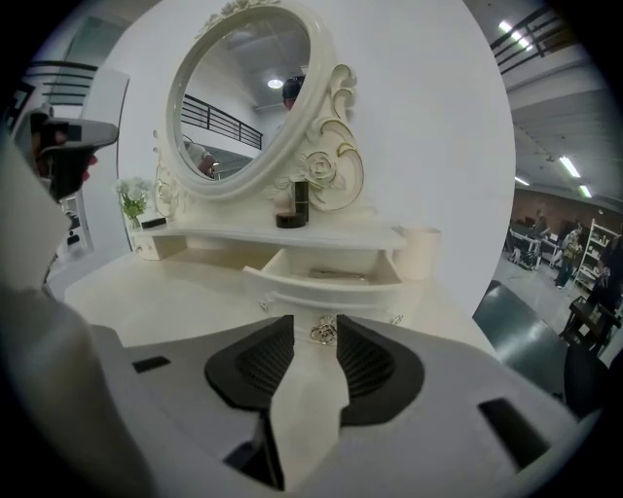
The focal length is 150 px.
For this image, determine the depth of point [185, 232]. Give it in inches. 9.3 inches.
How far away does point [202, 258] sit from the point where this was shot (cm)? 32.7 centimeters.
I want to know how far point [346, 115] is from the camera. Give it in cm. 22.3 centimeters.
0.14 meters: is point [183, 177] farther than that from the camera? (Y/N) Y.
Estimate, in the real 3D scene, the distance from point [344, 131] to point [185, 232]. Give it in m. 0.367 meters.
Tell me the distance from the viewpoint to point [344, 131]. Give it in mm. 232 millimeters.
